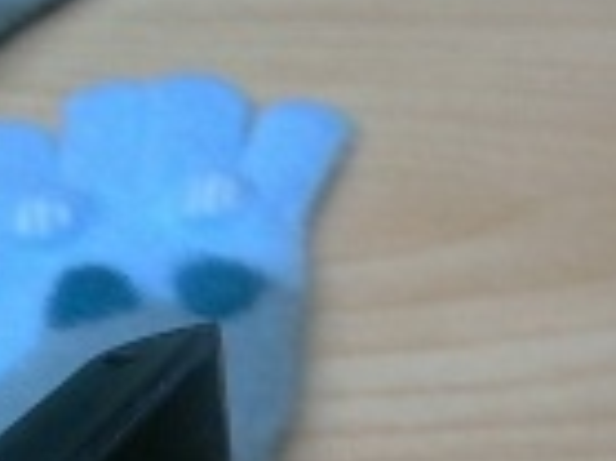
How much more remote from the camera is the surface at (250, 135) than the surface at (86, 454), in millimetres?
about 126mm
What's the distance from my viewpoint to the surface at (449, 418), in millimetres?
about 146mm
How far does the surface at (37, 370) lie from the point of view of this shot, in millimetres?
about 151mm
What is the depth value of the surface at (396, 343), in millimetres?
about 159mm
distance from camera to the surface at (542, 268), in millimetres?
about 167mm
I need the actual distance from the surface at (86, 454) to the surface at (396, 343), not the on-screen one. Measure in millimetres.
about 92mm
